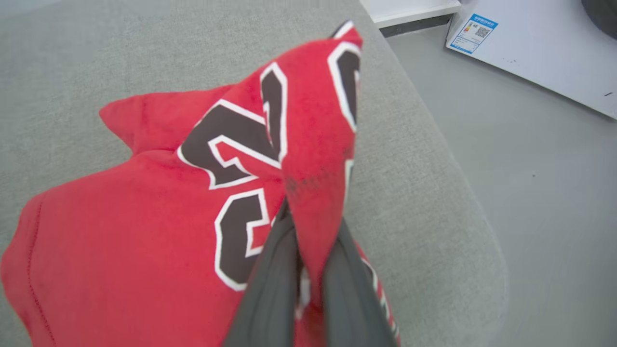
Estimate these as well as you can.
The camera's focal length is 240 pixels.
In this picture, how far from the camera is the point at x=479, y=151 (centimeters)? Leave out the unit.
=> 57.6
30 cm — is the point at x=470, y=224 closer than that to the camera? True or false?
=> true
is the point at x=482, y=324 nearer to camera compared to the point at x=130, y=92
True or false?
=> true
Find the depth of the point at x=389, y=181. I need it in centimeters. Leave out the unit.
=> 19.3
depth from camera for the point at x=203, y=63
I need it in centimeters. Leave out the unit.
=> 21.7
